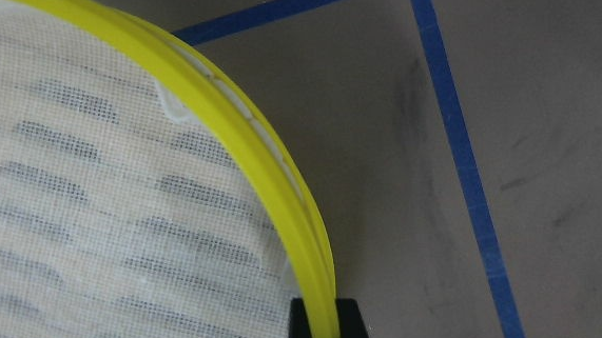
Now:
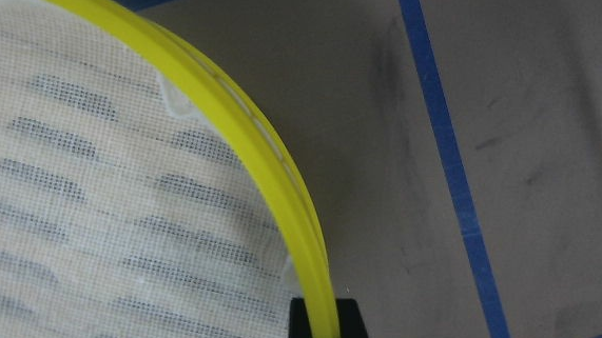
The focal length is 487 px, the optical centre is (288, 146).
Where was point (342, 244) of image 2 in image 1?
[364, 283]
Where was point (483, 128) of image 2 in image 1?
[508, 169]
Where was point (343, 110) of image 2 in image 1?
[366, 149]
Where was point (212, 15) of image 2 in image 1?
[238, 57]
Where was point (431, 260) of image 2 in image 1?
[455, 301]
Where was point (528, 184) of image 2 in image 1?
[556, 226]
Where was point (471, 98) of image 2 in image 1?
[496, 138]
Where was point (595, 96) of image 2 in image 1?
out of view
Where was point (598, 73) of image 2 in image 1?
out of view
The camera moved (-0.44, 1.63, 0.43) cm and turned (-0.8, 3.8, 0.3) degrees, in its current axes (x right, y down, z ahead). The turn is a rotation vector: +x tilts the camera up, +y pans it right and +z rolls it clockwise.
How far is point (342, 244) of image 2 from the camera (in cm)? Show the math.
Match in image 1: (364, 283)
Lens distortion: small
Corrected for the turn = (364, 283) rotated by (0.8, -3.8, -0.3) degrees = (332, 274)
Shift in y = 274 - 244 = 30 px
Pixels from centre = 274 - 146 = 128 px
Depth = (focal length × move down - pixels from centre × move ahead) / shift = (487 × 1.63 - 128 × 0.43) / 30 = (793.81 - 55.04) / 30 = 738.77 / 30 = 24.6 cm
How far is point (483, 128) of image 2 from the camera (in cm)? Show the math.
Match in image 1: (508, 169)
Lens distortion: small
Corrected for the turn = (508, 169) rotated by (0.8, -3.8, -0.3) degrees = (470, 161)
Shift in y = 161 - 128 = 33 px
Pixels from centre = 161 - 146 = 15 px
Depth = (focal length × move down - pixels from centre × move ahead) / shift = (487 × 1.63 - 15 × 0.43) / 33 = (793.81 - 6.45) / 33 = 787.36 / 33 = 23.9 cm
